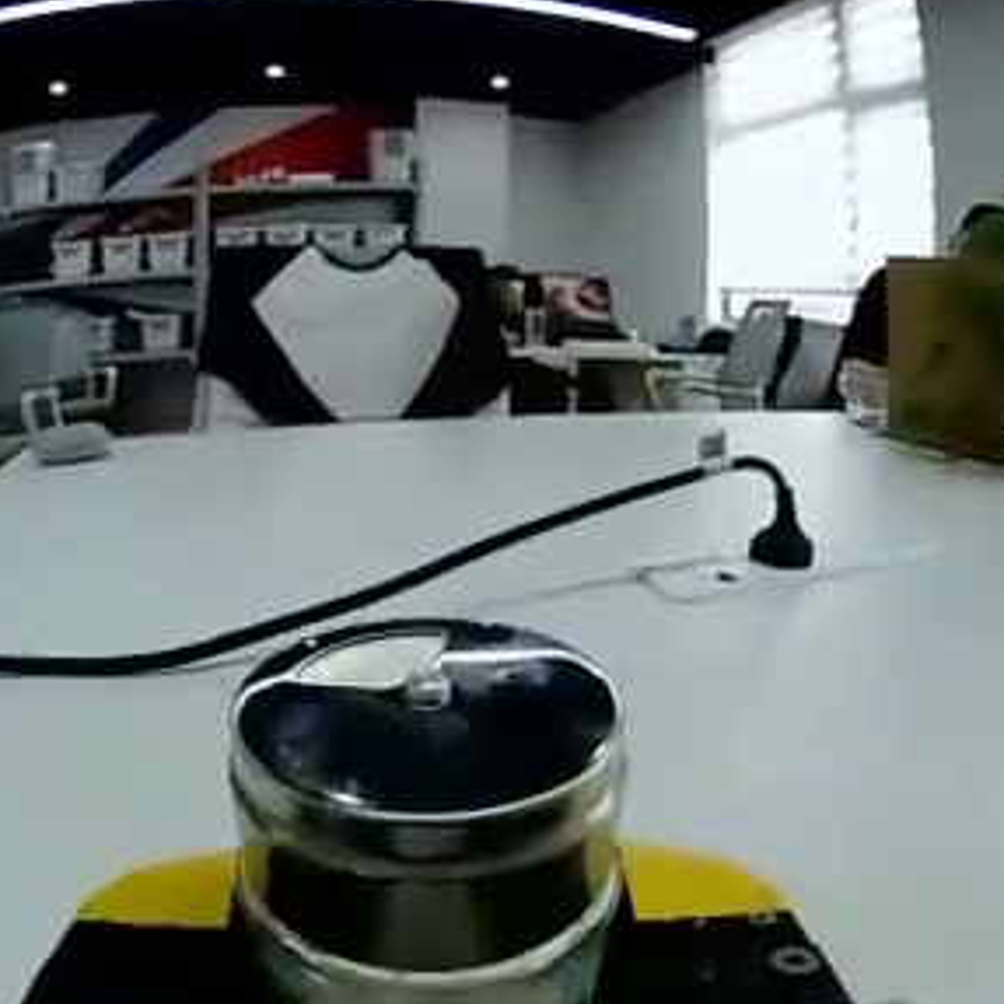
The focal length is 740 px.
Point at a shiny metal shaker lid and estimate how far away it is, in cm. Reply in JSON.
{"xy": [400, 746], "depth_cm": 7.8}
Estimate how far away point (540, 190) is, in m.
4.993
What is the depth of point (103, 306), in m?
4.279
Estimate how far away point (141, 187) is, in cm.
432.0
